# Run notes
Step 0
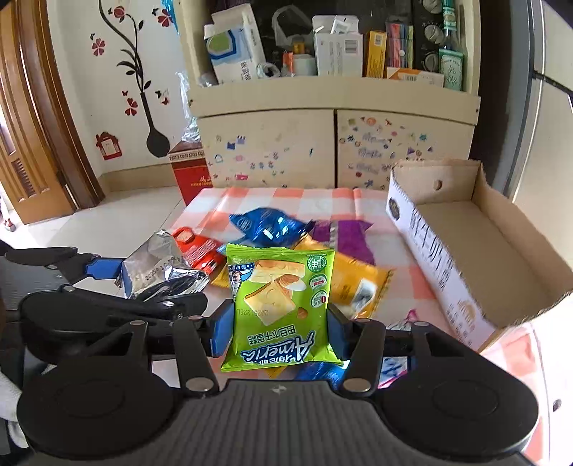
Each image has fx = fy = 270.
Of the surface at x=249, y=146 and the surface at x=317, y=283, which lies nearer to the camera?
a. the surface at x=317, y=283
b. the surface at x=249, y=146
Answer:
a.
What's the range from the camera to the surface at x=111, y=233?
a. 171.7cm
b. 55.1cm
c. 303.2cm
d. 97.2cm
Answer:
d.
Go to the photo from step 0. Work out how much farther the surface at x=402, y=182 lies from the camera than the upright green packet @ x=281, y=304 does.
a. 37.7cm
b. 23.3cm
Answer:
b.
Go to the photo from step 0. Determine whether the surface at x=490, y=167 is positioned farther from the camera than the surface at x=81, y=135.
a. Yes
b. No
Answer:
b.
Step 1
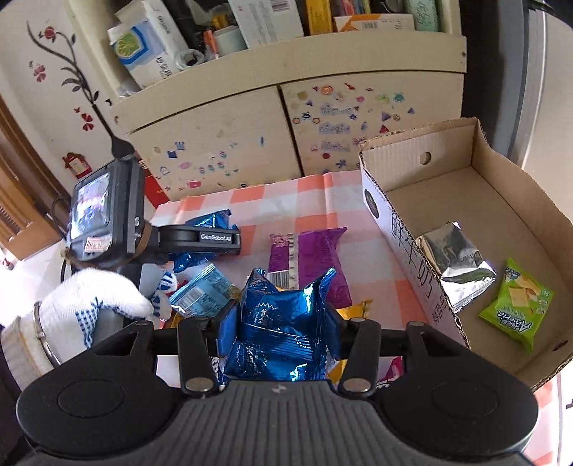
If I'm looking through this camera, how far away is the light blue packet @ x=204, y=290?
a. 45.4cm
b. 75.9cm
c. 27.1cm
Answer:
c.
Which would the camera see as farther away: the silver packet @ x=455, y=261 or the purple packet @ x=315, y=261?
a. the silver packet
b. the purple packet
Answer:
b.
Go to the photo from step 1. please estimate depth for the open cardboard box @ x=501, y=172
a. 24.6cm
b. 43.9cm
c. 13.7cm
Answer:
a.
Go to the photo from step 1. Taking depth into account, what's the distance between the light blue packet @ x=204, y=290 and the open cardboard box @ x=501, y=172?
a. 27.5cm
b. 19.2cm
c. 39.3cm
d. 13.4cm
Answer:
c.
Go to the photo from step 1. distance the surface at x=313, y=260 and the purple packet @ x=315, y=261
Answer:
0.2cm
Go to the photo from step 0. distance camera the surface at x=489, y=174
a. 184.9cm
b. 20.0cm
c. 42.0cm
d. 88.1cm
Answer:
c.
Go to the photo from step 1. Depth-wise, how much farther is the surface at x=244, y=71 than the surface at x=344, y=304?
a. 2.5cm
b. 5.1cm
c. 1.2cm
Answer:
b.
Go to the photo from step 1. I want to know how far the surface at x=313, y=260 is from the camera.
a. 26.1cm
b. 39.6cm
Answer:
a.
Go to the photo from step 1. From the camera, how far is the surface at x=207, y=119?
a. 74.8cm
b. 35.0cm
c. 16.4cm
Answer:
b.
